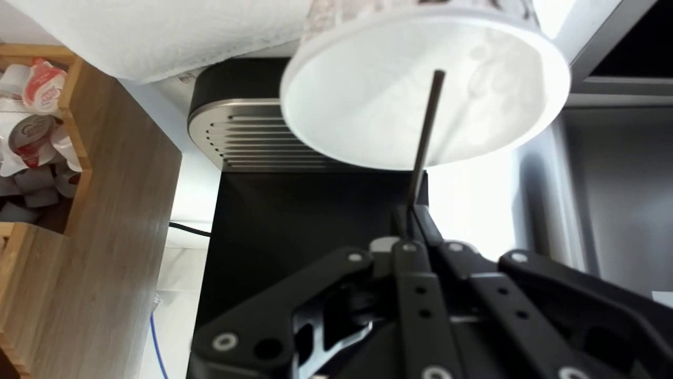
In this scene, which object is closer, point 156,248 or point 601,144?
point 601,144

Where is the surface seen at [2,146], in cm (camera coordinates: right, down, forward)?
(-23.8, -3.2, 27.4)

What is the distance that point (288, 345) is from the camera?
0.284ft

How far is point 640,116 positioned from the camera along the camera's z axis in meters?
0.308

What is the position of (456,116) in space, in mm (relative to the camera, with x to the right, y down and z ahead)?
(49, -31, 161)

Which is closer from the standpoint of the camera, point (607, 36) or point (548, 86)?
point (548, 86)

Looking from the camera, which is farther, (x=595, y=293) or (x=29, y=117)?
(x=29, y=117)

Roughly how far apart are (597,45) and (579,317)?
0.216 meters

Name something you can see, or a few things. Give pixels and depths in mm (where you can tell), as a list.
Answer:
- cup [387,99]: 171 mm
- black straw [427,126]

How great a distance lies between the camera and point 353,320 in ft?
0.403

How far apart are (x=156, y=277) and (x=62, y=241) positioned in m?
0.143

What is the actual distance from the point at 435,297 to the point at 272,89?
0.205m

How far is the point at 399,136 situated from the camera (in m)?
0.167

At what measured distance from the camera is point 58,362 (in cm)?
25.6

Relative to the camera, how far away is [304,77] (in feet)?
0.369

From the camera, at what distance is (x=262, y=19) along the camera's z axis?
0.773ft

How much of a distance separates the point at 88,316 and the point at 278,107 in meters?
0.209

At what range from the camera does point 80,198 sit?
0.276 metres
